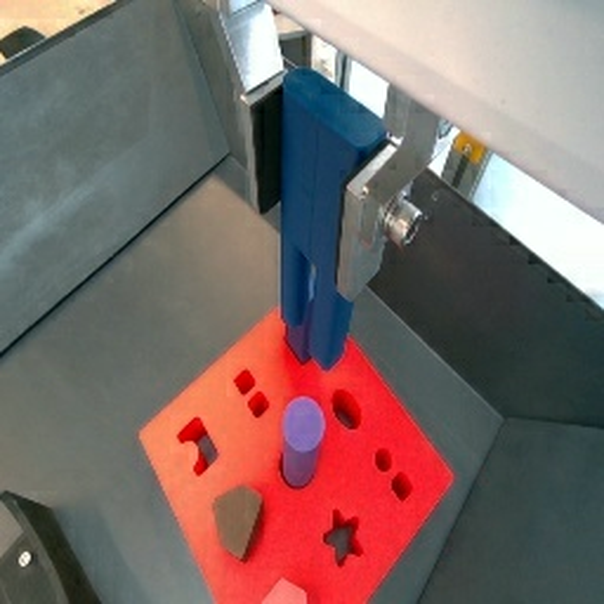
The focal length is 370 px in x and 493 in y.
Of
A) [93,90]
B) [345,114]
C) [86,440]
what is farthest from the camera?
[93,90]

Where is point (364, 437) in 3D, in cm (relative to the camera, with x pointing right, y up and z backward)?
(7.2, -10.6, -38.2)

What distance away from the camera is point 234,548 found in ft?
0.96

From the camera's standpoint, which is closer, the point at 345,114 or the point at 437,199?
the point at 345,114

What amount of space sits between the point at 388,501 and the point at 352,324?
18.1cm

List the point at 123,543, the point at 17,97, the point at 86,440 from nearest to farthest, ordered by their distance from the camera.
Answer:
the point at 123,543 < the point at 86,440 < the point at 17,97

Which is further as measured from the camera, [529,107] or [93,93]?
[93,93]

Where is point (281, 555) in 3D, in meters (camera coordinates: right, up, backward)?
(-0.012, -0.176, -0.337)

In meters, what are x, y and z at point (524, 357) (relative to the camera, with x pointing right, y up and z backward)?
(0.247, -0.045, -0.393)

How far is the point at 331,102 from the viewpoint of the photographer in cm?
12.4

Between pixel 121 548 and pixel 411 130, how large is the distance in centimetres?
42.0

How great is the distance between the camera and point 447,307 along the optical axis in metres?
0.44

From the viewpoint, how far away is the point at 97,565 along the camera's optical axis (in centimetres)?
37.4

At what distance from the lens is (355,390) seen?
1.322ft

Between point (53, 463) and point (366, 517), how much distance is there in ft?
1.14

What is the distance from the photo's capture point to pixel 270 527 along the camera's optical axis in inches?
13.64

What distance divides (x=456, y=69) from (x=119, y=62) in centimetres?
57.4

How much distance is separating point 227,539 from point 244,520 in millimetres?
17

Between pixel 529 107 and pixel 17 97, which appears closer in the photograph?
pixel 529 107

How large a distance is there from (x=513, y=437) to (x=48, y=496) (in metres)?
0.52

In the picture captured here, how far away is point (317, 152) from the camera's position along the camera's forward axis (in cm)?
12.7

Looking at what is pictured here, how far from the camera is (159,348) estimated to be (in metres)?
0.47

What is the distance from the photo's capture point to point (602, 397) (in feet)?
1.15
